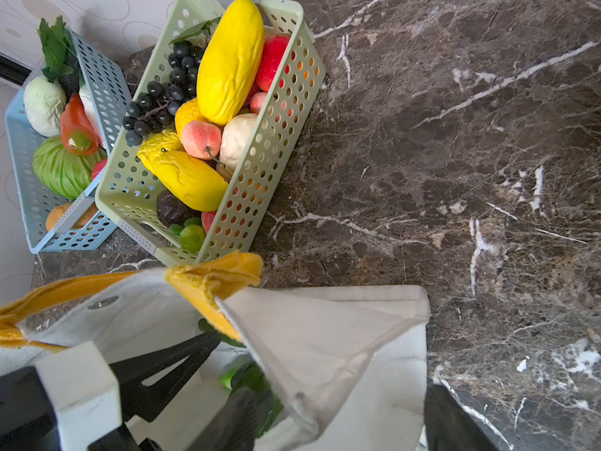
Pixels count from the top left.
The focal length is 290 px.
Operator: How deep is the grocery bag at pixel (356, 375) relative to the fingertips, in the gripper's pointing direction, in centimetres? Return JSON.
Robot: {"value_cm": 3}
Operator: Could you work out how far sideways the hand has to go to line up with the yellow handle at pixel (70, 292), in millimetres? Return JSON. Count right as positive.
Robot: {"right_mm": -211}
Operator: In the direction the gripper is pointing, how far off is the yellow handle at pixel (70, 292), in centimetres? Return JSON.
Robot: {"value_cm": 12}
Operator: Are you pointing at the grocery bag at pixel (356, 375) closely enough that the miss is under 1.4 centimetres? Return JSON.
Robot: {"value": false}
